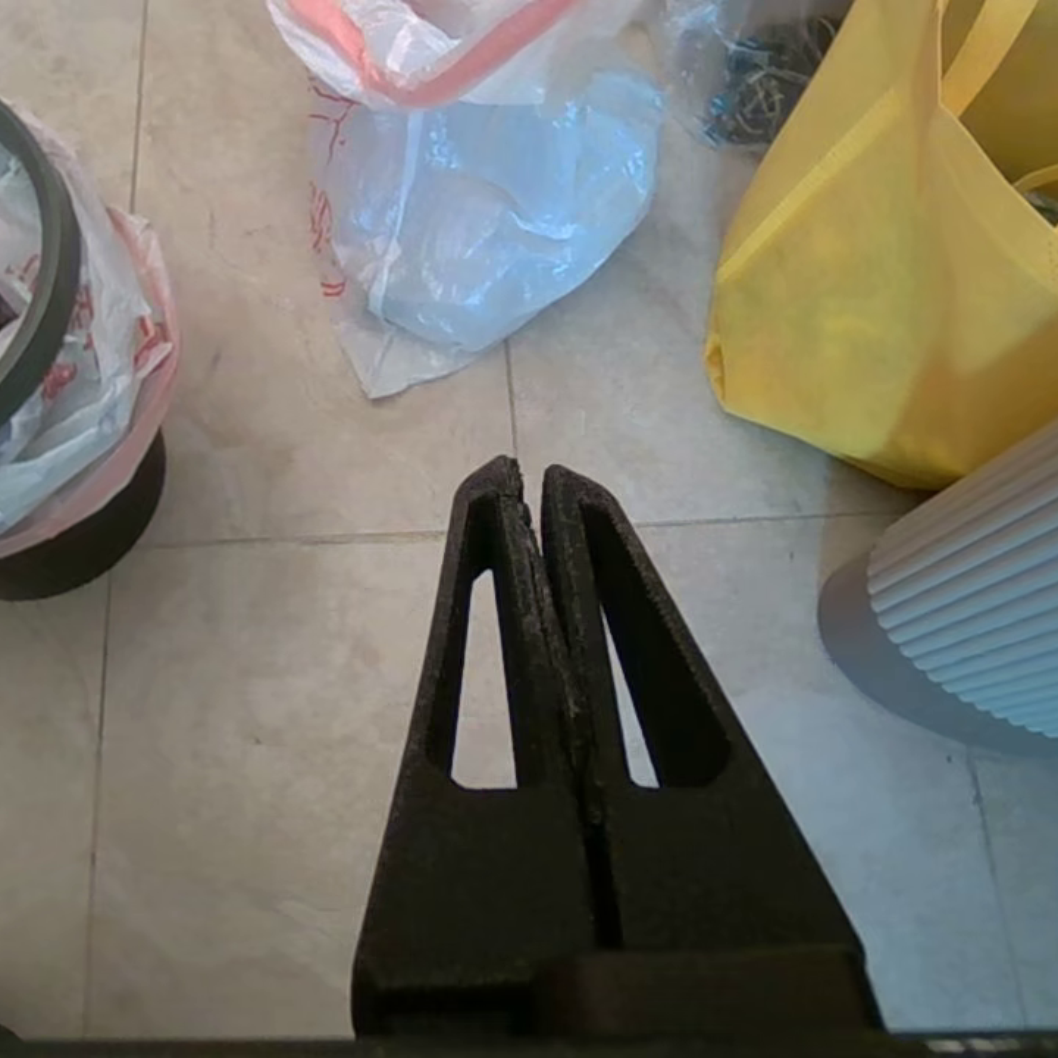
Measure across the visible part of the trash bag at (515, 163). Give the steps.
Physical size ≈ 25.7 cm
Opposite edges: (310, 201), (657, 138)
Size in the image = √((657 - 310)² + (201 - 138)²) = 353 px
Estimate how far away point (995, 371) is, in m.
0.493
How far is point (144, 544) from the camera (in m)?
0.695
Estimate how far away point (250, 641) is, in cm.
67.4
